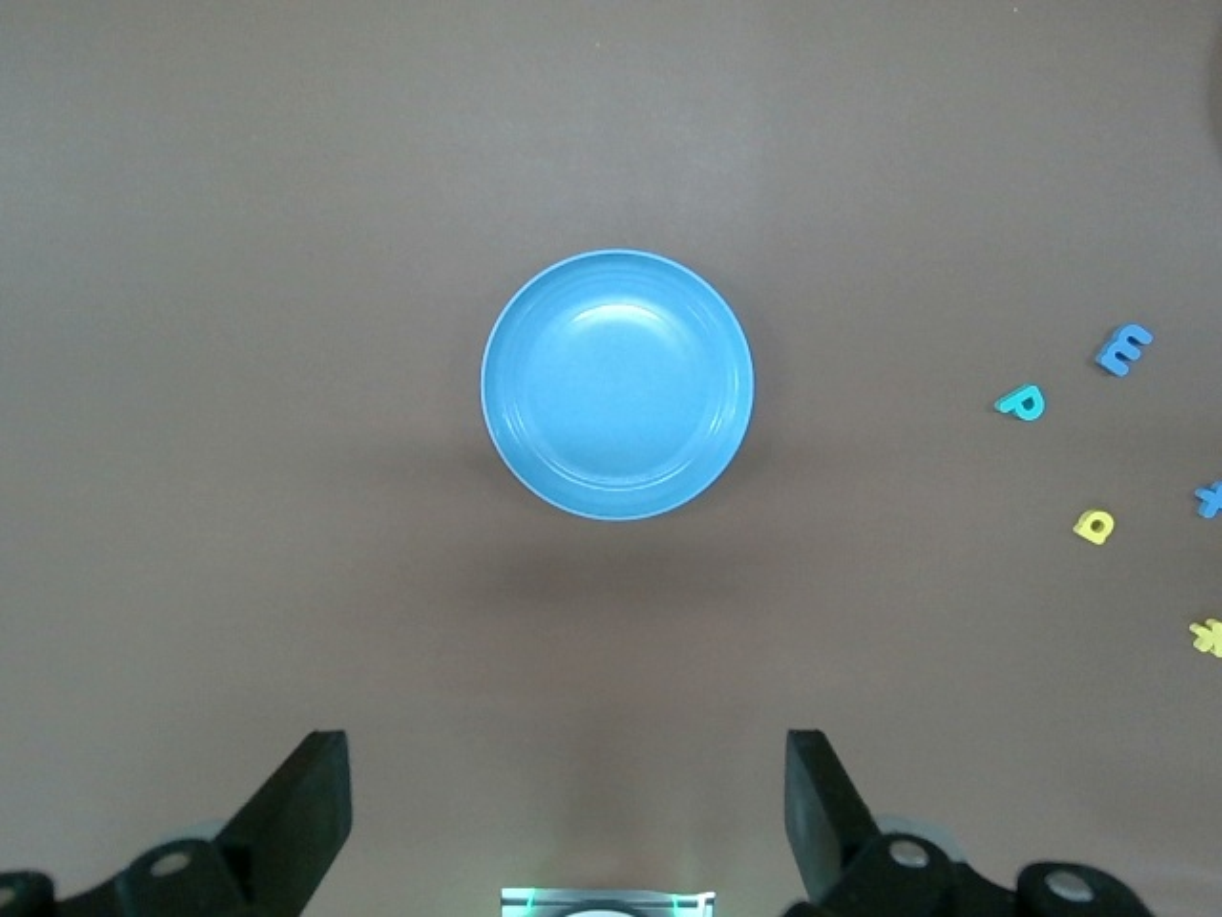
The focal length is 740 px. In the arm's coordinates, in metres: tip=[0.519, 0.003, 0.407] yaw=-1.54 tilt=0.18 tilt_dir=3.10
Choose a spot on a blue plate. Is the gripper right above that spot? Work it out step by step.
Blue plate: pixel (615, 383)
Going straight down, the gripper lands at: (608, 404)
Offset right in the picture ≈ 0.005 m
Offset up in the picture ≈ 0.015 m
Picture right, in the arm's axes = (cos(yaw), sin(yaw)) = (cos(-1.54), sin(-1.54)) = (0.031, -1.000)
Picture up, in the arm's axes = (-sin(yaw), cos(yaw)) = (1.000, 0.031)
Move = offset right × picture right + offset up × picture up = 0.005 × (0.031, -1.000) + 0.015 × (1.000, 0.031) = (0.015, -0.005) m
Goal = tip + move = (0.519, 0.003) + (0.015, -0.005) = (0.534, -0.002) m
Length of the move = √(0.015² + (-0.005)²) = 0.016 m
Lined up (within 0.02 m)? 0.016 < 0.02, so yes
